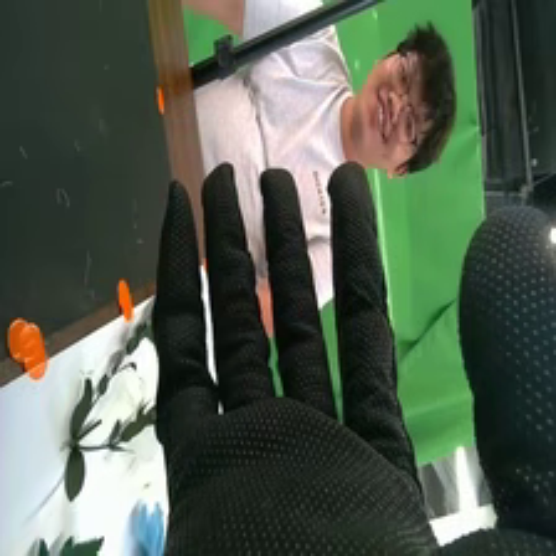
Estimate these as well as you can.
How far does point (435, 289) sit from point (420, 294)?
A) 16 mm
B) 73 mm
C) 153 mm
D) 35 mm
B
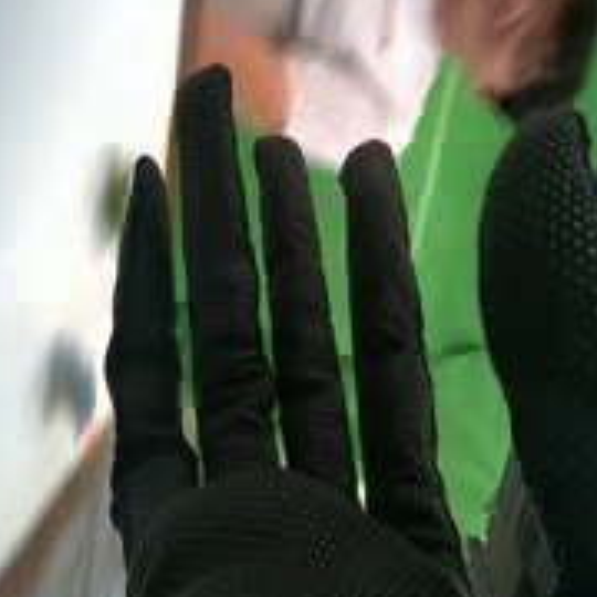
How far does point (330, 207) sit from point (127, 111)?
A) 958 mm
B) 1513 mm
A
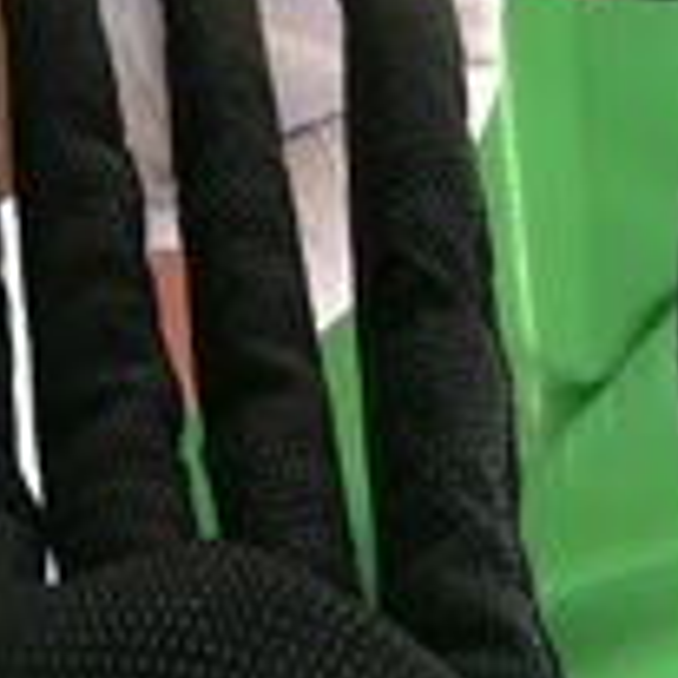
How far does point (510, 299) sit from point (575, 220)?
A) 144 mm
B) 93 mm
A
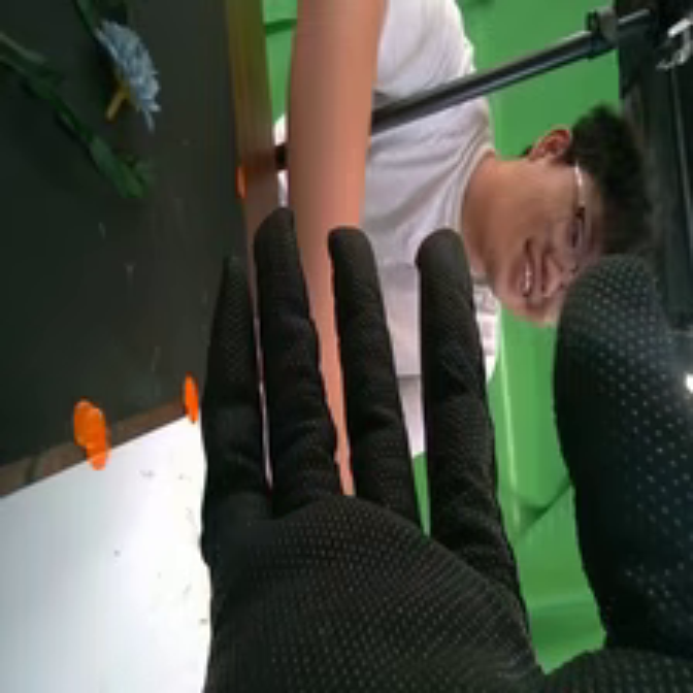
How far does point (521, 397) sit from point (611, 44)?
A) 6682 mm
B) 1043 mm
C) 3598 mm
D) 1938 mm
B
